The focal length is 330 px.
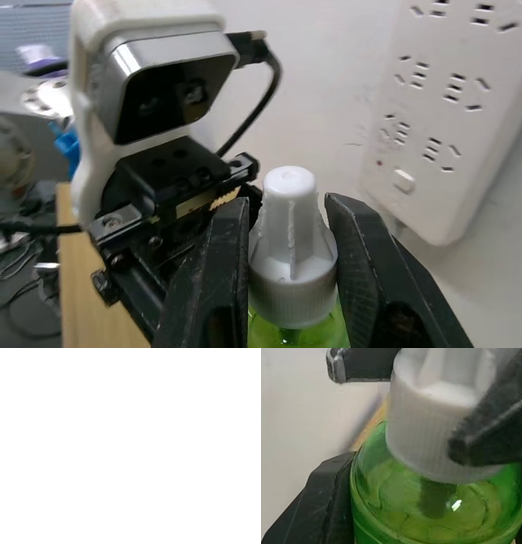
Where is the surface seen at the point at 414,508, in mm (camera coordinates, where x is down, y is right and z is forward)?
(13, 5, 67)

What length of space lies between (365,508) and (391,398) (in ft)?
0.080

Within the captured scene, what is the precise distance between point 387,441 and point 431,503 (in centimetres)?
1.5

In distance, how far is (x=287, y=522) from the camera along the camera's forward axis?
65 mm

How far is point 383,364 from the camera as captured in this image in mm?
67

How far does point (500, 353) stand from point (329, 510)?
0.143ft

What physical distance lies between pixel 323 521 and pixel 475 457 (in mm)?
31

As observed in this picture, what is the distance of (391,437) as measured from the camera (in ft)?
0.215

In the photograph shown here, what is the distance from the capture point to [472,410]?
54 millimetres

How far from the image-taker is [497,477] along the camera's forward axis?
6.9 cm

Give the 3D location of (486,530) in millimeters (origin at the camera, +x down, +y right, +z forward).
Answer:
(18, 19, 67)

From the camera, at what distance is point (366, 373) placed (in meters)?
0.067

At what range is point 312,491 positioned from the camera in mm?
71

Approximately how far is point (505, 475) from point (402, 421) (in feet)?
0.090

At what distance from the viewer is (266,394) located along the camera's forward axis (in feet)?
0.972

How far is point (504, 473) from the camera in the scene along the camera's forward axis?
0.071 meters

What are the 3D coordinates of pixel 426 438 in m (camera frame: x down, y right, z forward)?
(-0.001, 0.006, 0.059)

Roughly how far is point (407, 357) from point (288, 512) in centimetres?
3.9
